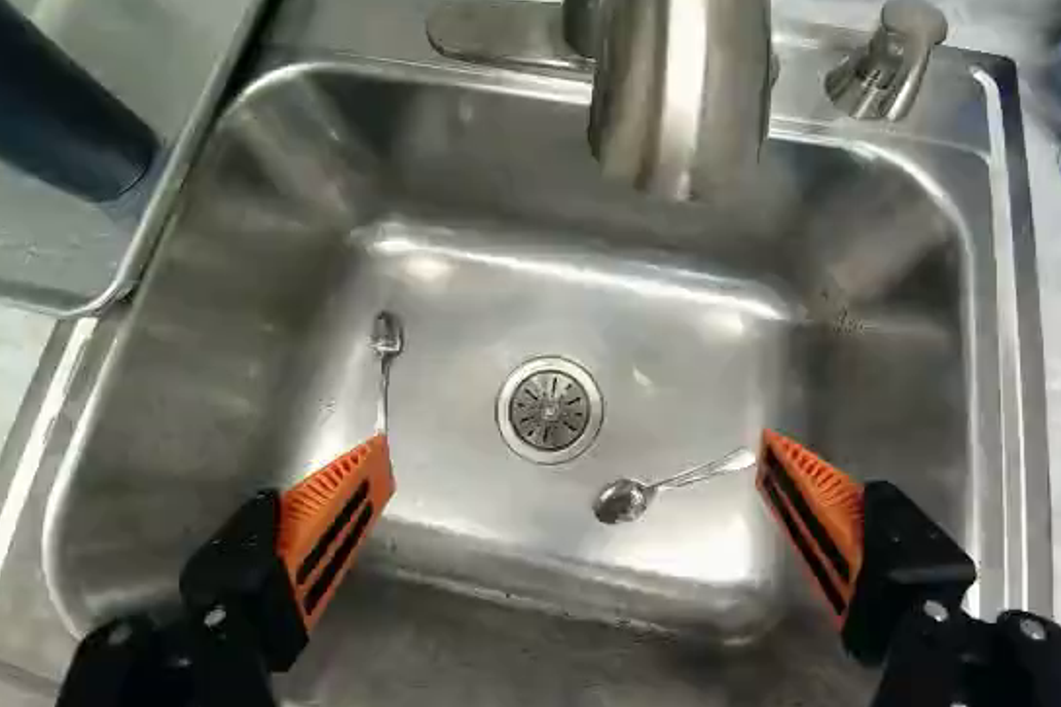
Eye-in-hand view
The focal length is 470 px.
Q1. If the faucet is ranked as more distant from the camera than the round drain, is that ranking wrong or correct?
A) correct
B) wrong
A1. B) wrong

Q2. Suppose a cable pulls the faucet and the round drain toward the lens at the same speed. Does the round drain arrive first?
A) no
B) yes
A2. A) no

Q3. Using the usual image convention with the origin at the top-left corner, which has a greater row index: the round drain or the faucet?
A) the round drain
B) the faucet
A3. A) the round drain

